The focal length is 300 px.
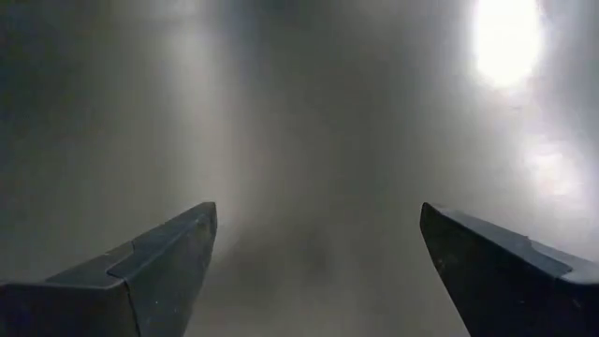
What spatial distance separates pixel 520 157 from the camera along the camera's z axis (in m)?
0.275

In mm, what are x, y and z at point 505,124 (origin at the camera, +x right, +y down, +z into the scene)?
(193, -41, 281)

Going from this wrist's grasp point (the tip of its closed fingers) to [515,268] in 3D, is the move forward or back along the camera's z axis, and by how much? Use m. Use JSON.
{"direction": "back", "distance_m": 0.042}

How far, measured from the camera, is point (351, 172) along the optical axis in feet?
0.796

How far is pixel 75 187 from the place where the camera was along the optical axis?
0.675 ft

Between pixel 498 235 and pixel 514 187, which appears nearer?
pixel 498 235

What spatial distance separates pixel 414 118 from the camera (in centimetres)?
26.5

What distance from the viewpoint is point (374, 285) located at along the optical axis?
0.224 m

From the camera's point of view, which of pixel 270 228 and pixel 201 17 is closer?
pixel 270 228

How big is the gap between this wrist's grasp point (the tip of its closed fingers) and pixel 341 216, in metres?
0.126

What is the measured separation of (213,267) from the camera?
0.208 m

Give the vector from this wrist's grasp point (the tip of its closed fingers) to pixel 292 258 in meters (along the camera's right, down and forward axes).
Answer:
(-0.016, 0.047, 0.109)

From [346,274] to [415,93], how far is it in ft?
0.554

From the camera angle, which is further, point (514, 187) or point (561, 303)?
point (514, 187)

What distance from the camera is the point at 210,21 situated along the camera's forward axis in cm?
25.5

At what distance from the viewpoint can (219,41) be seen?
252mm

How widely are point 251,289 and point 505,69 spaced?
313 millimetres

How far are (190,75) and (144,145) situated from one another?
6.6 centimetres

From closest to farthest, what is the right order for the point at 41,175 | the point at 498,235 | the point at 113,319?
the point at 113,319, the point at 498,235, the point at 41,175

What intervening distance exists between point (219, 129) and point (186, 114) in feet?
0.090

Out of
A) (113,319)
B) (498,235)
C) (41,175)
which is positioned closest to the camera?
(113,319)

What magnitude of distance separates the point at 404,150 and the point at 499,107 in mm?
113

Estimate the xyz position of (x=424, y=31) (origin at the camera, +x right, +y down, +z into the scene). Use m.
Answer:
(0.121, -0.133, 0.293)

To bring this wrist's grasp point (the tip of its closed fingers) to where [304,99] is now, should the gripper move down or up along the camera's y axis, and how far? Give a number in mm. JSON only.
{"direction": "up", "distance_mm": 75}

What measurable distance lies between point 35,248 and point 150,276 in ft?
0.626

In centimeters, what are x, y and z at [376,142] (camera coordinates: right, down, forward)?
(6.4, -2.1, 25.3)

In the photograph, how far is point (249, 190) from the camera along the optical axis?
22.6cm
